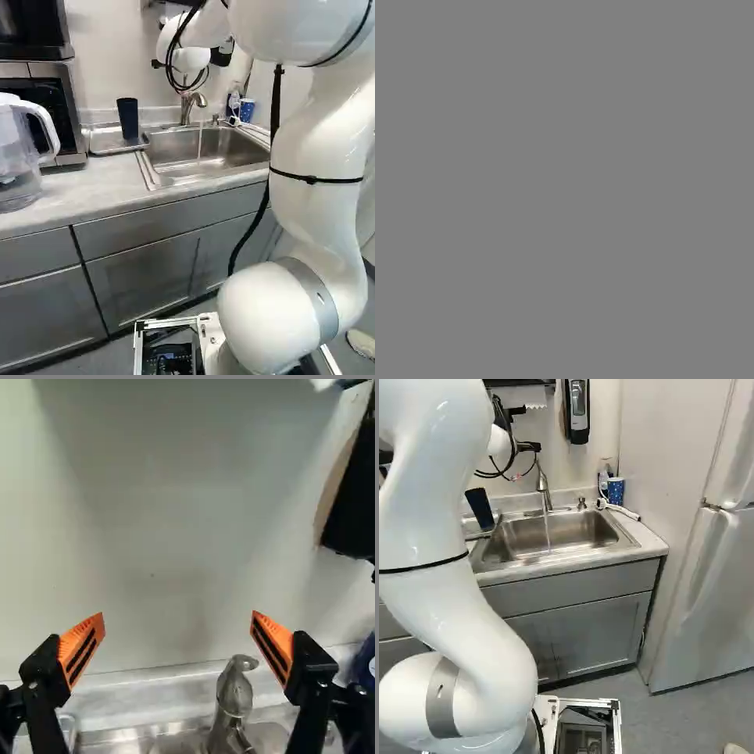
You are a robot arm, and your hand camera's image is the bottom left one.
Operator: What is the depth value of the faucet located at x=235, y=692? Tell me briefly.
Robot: Estimated at 23.4 cm.
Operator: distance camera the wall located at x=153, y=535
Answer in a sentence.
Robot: The camera is 24.0 cm from the wall located at x=153, y=535.
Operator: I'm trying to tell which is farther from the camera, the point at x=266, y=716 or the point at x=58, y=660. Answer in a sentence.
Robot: It's the point at x=266, y=716.
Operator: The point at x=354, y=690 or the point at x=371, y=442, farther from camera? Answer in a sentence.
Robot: The more distant is the point at x=371, y=442.
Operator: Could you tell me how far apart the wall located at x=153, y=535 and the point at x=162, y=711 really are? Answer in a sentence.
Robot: It comes to 36.0 cm.
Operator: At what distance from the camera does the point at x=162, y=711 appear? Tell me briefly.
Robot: About 36.5 cm.
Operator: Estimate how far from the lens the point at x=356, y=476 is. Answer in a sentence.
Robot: The depth is 23.9 cm.
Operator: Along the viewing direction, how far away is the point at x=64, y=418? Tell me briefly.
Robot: Close to 17.3 cm.
